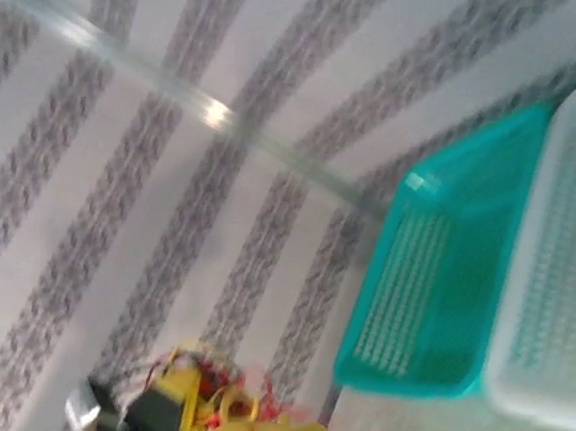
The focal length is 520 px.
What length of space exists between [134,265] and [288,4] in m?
0.455

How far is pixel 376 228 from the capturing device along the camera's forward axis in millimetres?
1041

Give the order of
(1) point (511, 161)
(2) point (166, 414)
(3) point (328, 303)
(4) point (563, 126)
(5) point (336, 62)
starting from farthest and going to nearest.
(3) point (328, 303) > (5) point (336, 62) > (1) point (511, 161) > (4) point (563, 126) > (2) point (166, 414)

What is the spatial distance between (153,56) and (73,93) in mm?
148

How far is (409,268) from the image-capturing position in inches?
30.02

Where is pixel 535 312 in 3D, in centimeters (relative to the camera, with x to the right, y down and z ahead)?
(22.4, 8.8, 48.6)

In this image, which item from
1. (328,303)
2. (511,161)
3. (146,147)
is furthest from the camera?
(328,303)

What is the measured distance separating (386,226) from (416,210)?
5.4 cm

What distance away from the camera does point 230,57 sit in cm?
82.1

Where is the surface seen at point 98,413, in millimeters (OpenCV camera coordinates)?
(-169, 177, 445)

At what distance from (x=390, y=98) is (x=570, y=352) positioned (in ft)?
1.387

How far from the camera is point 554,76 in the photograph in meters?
0.631

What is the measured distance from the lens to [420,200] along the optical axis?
800 mm

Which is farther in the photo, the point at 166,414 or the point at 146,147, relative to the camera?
the point at 146,147

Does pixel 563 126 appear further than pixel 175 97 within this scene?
No

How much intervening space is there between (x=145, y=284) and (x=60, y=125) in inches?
11.52

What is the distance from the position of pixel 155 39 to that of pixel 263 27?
0.211m

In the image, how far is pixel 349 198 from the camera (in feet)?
3.320

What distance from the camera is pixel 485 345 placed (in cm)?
48.4

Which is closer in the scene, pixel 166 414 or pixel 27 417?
pixel 166 414

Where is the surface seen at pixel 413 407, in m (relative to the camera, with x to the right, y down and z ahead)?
(0.164, 0.253, 0.682)

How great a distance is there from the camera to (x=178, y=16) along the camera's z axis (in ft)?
2.570

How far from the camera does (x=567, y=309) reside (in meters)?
0.494
